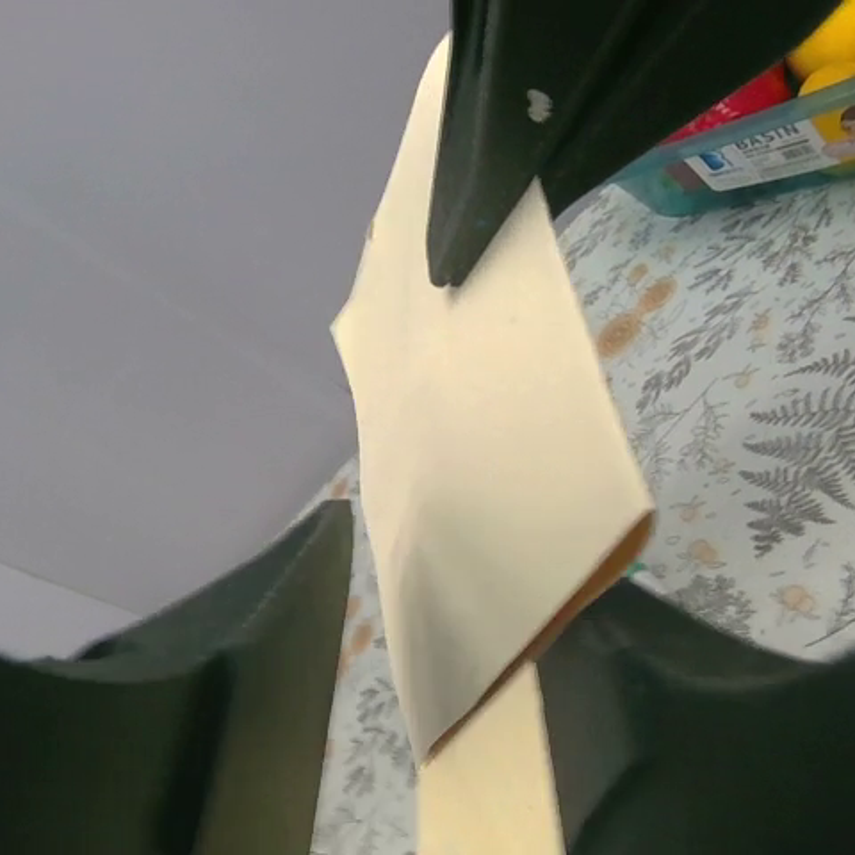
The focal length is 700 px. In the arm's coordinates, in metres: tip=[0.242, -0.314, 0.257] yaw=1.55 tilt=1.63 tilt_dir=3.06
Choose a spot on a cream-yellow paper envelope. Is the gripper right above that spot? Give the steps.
Cream-yellow paper envelope: pixel (504, 499)
Going straight down, the gripper lands at: (435, 518)
Error right in the image ≈ 0.027 m
Error up in the image ≈ -0.017 m, ignoring height (the point only appears above the landing spot because of the viewpoint)
Image right, in the arm's axes = (cos(yaw), sin(yaw)) = (cos(1.55), sin(1.55)) = (0.021, 1.000)
Image up, in the arm's axes = (-sin(yaw), cos(yaw)) = (-1.000, 0.021)
Move = error right × image right + error up × image up = 0.027 × (0.021, 1.000) + (-0.017) × (-1.000, 0.021) = (0.018, 0.027) m
Target = tip + move = (0.242, -0.314) + (0.018, 0.027) = (0.260, -0.287) m
Length of the move = √(0.018² + 0.027²) = 0.032 m
Lined up (within 0.02 m)? 0.032 ≥ 0.02, so no
